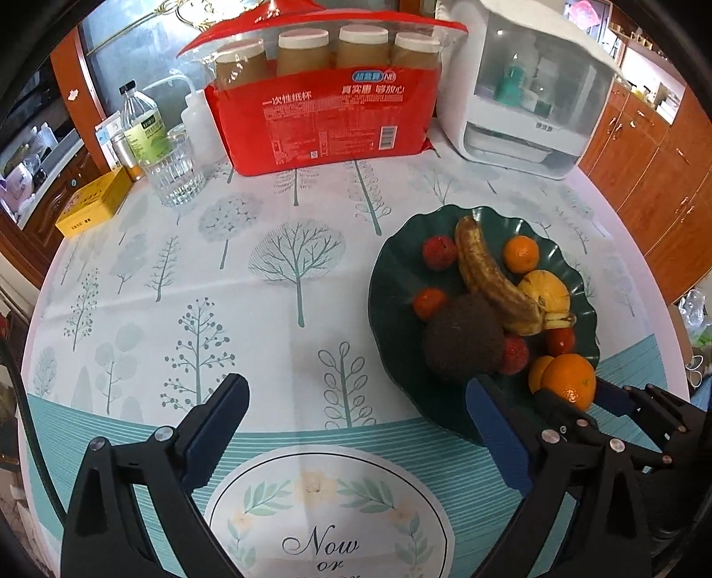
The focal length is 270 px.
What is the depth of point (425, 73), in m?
0.233
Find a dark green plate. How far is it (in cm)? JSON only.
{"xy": [401, 274], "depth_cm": 24.0}
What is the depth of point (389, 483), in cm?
17.2
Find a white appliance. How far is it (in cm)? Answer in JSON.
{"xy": [507, 113], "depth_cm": 25.8}
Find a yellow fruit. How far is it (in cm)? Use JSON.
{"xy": [540, 286], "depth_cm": 19.2}
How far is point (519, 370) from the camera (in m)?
0.184
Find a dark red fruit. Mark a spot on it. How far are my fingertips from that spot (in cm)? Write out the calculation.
Where the fingertips would meet: at (353, 372), depth ≈ 13.1 cm
Dark red fruit: at (438, 249), depth ≈ 23.7 cm
Ahead = object depth - fingertip depth = 23.7 - 13.1 = 10.6 cm
Right of the fingertips ≈ 7.7 cm
Down from the fingertips ≈ -8.2 cm
Total distance = √(ahead² + right² + down²) = √(10.6² + 7.7² + (-8.2)²) = 15.5 cm
